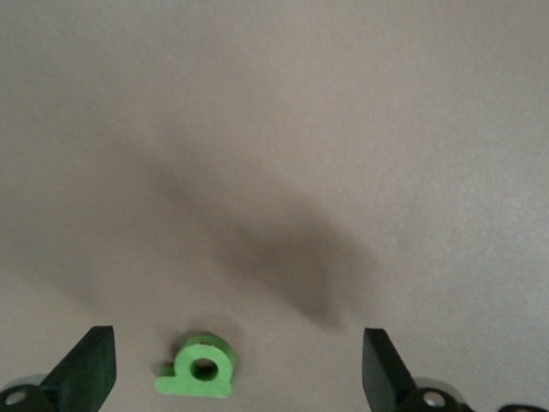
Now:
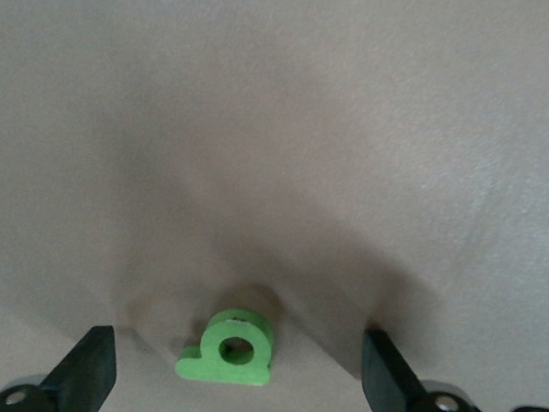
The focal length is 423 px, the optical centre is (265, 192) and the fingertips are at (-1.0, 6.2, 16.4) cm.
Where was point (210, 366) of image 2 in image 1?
[183, 382]
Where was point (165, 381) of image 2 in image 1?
[146, 395]
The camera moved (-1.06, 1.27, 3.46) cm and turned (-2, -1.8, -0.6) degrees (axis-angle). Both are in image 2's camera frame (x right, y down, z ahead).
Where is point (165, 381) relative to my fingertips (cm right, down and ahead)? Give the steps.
Match in image 1: (146, 395)
Lens distortion: small
Without the rotation = (146, 395) rotated by (2, 1.8, 0.6) degrees = (160, 374)
Disparity in y = 374 - 381 = -7 px, too small to triangulate
Estimated depth: about 15.2 cm
Right of the camera = (x - centre x) * depth / focal length = (165 - 265) * 15.2 / 423 = -3.6 cm
Down from the camera = (y - centre y) * depth / focal length = (381 - 192) * 15.2 / 423 = 6.8 cm
Offset = (right, down, depth) - fingertips = (-3.6, 6.8, 15.2) - (-1.0, 6.2, 16.4) = (-2.6, 0.6, -1.2) cm
Between the fingers? maybe
